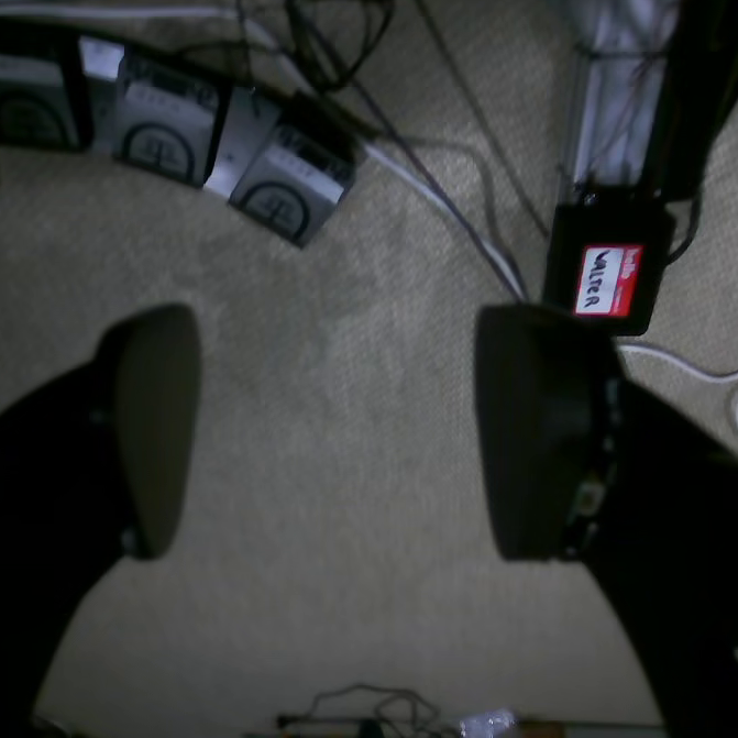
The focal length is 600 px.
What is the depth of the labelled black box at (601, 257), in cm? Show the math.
Real span ≈ 9.2 cm
Edges: (550, 246), (664, 271)
Apparent span = √((664 − 550)² + (271 − 246)²) = 117 px
Distance = focal length × real span / apparent span = 600 × 9.2 / 117 = 47.2 cm
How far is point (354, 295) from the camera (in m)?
0.58
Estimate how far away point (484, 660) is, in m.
0.90
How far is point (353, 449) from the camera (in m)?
0.70
